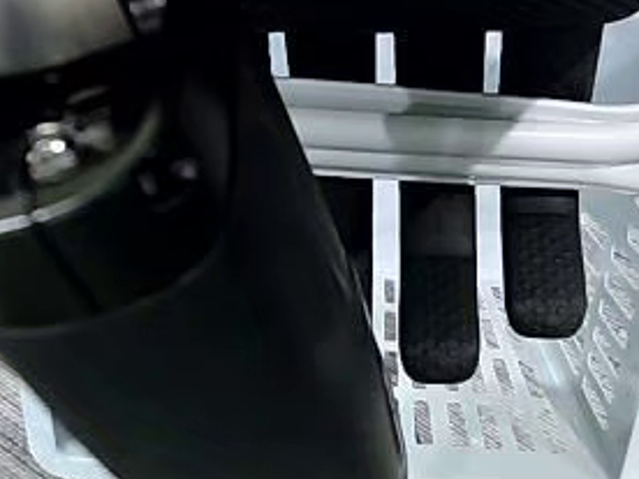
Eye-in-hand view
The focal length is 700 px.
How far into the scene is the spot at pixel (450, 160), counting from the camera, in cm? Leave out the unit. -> 10.3
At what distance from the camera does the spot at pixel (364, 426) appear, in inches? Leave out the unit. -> 3.4
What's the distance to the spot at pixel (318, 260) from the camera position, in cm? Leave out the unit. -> 7.0
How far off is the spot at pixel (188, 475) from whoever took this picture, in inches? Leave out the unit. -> 3.1
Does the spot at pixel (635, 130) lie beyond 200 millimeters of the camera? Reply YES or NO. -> NO
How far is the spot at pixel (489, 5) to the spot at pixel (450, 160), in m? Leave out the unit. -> 0.028
